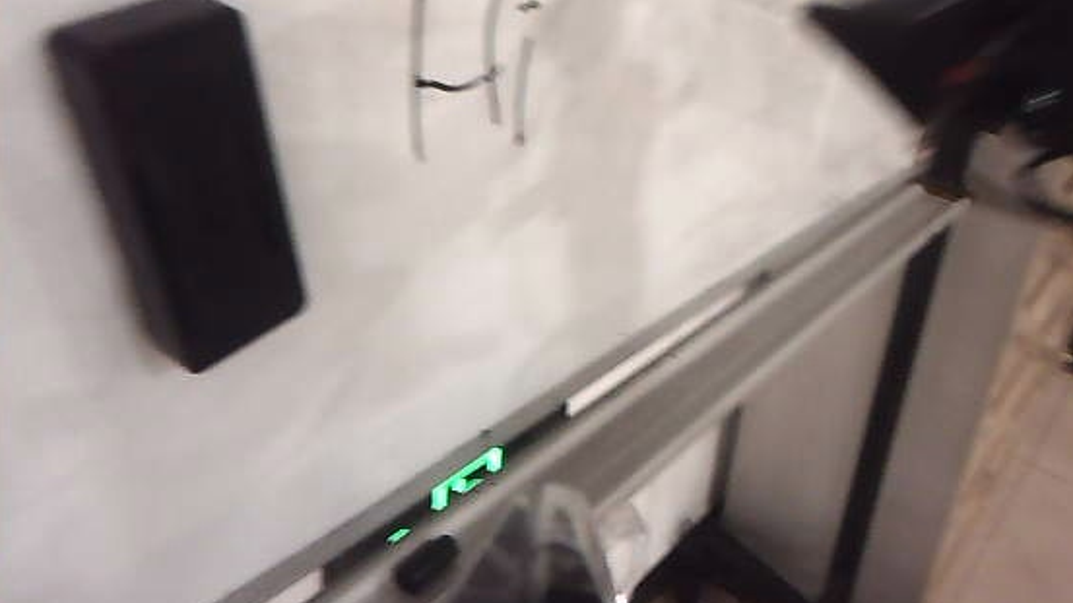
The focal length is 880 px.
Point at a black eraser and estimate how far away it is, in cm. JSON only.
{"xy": [173, 171], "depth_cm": 27.6}
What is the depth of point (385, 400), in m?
0.439
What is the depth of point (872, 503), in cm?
145.1
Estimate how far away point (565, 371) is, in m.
0.572
